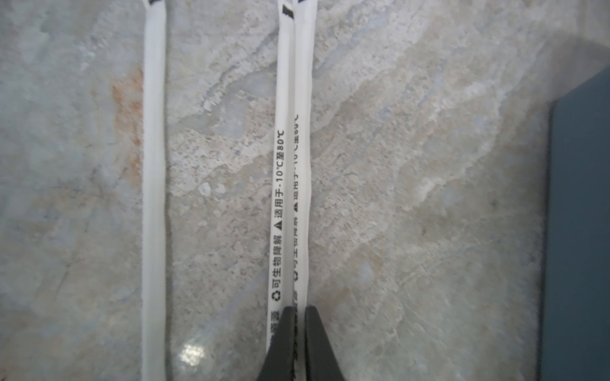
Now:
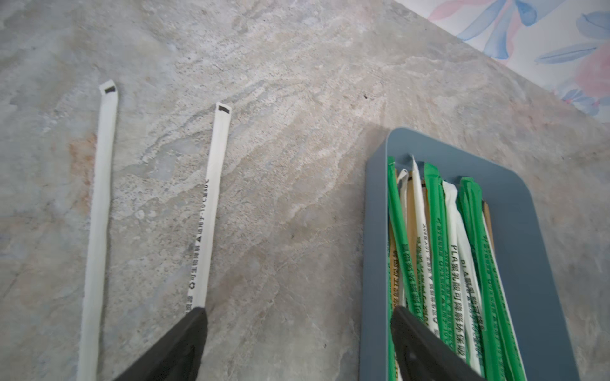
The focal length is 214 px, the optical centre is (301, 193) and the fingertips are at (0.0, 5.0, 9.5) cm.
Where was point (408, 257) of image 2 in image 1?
out of view
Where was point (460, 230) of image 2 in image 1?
out of view
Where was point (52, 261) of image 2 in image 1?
[104, 251]
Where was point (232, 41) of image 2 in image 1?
out of view
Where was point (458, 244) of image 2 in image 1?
out of view
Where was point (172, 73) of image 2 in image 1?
out of view
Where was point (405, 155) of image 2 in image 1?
out of view
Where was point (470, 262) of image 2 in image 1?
out of view
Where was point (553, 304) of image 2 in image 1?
out of view
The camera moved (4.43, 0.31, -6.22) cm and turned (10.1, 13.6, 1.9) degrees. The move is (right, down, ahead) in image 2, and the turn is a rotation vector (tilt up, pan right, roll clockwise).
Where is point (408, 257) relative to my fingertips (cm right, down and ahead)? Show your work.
In image 1: out of view, so can't triangulate
Estimated depth ≈ 18.4 cm
Right of the camera ≈ 9.2 cm
Down from the camera ≈ 5.2 cm
From the fingertips = (right, down, depth) − fingertips = (9.2, 5.2, 18.4) − (0.0, 5.0, 9.5) = (9.2, 0.2, 8.9) cm
Is that point where the fingertips would close? no
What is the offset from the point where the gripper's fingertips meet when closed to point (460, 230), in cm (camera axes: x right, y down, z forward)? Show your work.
In image 1: out of view, so can't triangulate
Estimated depth ≈ 21.1 cm
Right of the camera = (x − centre x) × depth / focal length = (460 − 301) × 21.1 / 214 = 15.7 cm
Down from the camera = (y − centre y) × depth / focal length = (230 − 193) × 21.1 / 214 = 3.6 cm
From the fingertips = (right, down, depth) − fingertips = (15.7, 3.6, 21.1) − (0.0, 5.0, 9.5) = (15.7, -1.4, 11.6) cm
Is that point where the fingertips would close? no
